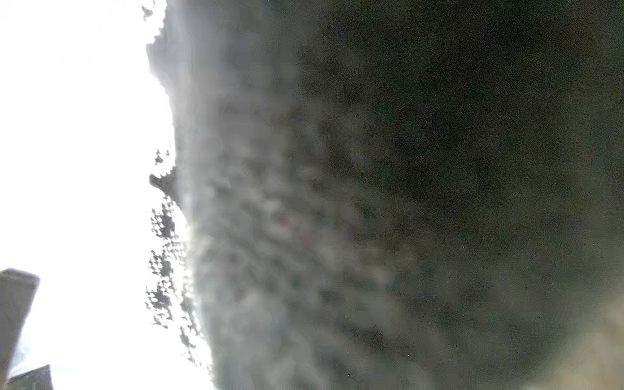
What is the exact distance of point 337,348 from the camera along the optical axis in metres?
0.06

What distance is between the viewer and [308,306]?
0.06 metres

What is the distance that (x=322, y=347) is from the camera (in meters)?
0.06

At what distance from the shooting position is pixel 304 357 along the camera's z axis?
0.189 ft

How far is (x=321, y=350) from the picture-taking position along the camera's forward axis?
56mm
